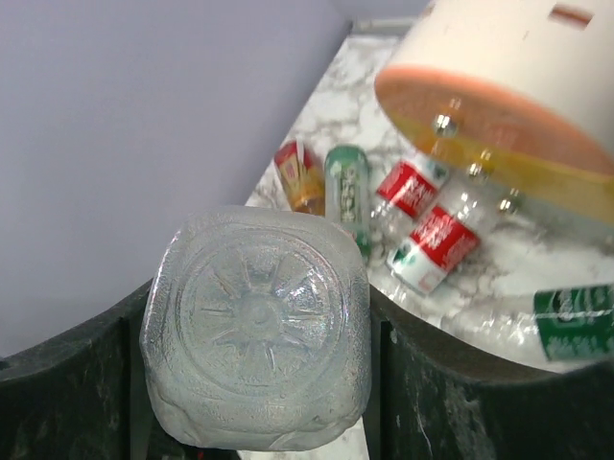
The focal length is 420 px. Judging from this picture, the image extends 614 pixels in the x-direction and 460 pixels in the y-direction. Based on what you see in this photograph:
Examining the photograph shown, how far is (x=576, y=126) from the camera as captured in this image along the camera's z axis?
255 millimetres

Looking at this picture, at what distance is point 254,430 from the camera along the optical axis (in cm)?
10.6

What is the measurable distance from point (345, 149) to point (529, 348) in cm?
34.8

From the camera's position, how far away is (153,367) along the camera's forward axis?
10.6cm

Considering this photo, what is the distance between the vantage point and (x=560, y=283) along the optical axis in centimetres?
43.0

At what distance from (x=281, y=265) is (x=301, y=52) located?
0.815 meters

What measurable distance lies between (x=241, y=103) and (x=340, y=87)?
192 millimetres

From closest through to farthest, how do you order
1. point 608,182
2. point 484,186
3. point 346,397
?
1. point 346,397
2. point 608,182
3. point 484,186

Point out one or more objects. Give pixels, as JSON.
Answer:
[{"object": "clear plastic bottle", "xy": [257, 327]}]

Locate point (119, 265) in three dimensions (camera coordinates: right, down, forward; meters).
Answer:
(-0.367, 0.070, 0.786)

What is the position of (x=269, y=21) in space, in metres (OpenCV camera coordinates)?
(-0.072, -0.394, 0.782)

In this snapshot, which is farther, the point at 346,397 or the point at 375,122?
the point at 375,122

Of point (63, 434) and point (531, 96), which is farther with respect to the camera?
point (531, 96)

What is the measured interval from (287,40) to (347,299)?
31.61 inches

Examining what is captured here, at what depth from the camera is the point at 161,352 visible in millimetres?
107

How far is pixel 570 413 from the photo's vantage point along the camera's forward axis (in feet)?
0.146

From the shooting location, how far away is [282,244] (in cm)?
11.7

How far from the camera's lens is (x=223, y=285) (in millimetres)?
113
